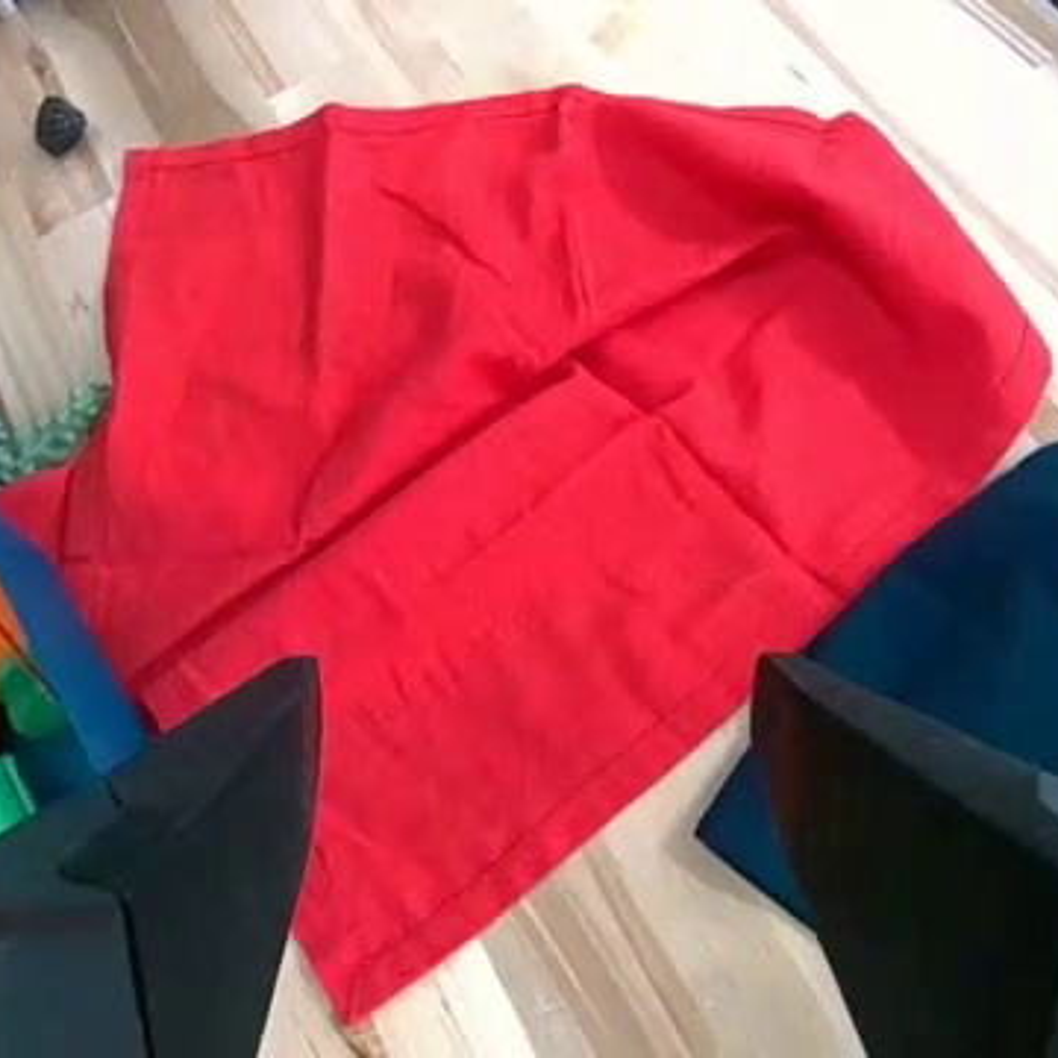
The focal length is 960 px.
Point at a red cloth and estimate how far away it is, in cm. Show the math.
Pixel: (580, 357)
Endpoints: (127, 682), (851, 119)
Size in the image = sqrt((851 - 127)**2 + (682 - 119)**2) = 917 px
Physical size ~ 37.7 cm
Depth = focal length * physical size / size in the image = 960 * 37.7 / 917 = 39.5 cm
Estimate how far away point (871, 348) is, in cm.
36.9
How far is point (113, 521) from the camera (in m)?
0.40
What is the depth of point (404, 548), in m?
0.37
